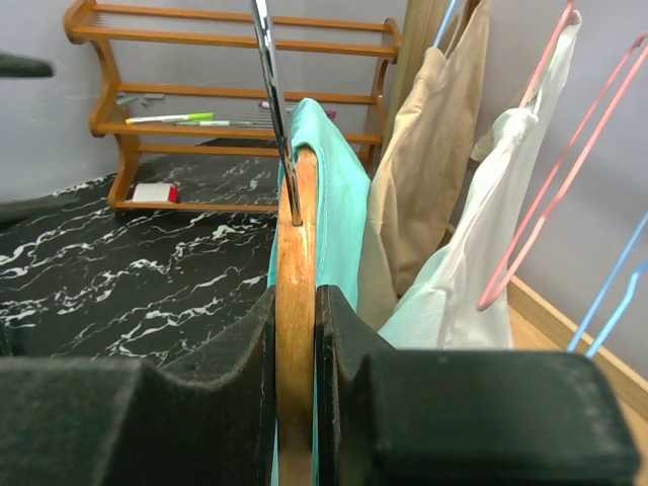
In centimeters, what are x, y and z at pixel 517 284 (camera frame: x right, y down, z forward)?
(31.7, 6.1, 65.1)

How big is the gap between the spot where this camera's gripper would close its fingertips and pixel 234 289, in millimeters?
526

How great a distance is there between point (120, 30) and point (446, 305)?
59.9 cm

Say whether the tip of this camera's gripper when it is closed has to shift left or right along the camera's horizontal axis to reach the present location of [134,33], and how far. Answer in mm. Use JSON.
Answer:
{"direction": "left", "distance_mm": 267}

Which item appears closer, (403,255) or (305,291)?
(305,291)

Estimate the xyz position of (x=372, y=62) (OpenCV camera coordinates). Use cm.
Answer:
(8.8, -34.3, 73.7)

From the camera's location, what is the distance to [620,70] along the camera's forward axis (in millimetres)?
471

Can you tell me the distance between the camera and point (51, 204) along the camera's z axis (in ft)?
0.652

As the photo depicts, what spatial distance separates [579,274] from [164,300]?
2.125ft

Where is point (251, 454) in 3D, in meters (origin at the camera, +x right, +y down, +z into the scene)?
(-0.013, 0.036, 0.069)

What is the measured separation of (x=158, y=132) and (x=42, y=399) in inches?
27.32

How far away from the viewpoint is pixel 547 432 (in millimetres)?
31

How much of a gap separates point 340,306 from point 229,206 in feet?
2.135

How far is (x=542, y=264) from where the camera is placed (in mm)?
650

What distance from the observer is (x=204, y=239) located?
71.5 centimetres

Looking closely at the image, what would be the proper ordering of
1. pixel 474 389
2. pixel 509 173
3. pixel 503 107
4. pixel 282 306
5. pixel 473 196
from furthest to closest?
pixel 503 107
pixel 509 173
pixel 473 196
pixel 282 306
pixel 474 389

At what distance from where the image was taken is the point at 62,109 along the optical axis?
0.713m

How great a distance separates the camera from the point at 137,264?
2.189 ft

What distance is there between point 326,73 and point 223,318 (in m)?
0.557

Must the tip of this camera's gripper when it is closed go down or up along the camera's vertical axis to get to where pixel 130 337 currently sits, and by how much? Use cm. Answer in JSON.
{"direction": "down", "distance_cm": 11.7}

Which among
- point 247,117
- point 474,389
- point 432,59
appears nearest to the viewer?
point 474,389

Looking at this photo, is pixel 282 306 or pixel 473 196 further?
pixel 473 196

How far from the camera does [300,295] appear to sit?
10.8cm

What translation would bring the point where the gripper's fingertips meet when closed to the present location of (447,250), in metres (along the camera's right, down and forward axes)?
(0.088, -0.014, 0.111)

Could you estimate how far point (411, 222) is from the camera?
0.626 metres

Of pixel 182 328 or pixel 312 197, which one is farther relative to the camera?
pixel 182 328

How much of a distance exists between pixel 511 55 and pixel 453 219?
0.897 ft
